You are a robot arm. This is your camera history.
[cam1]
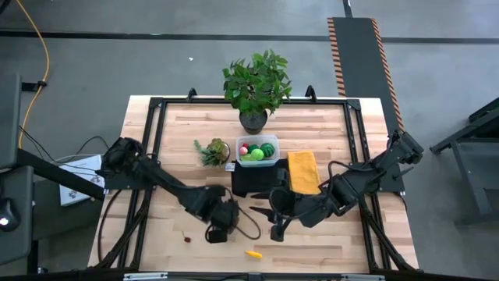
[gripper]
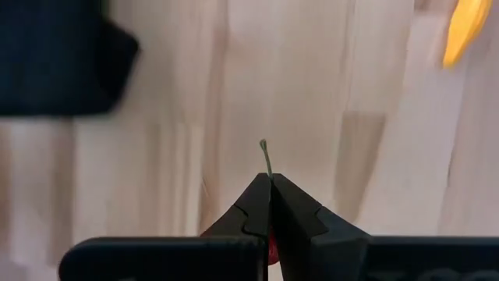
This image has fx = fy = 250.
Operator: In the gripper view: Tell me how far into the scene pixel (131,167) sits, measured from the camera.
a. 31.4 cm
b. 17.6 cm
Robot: b.
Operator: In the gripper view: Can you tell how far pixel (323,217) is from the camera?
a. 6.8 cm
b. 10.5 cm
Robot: a.
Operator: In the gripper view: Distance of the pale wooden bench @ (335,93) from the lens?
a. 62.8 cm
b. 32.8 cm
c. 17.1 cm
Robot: c.
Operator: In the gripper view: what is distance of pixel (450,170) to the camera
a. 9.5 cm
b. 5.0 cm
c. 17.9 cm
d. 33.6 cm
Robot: c.
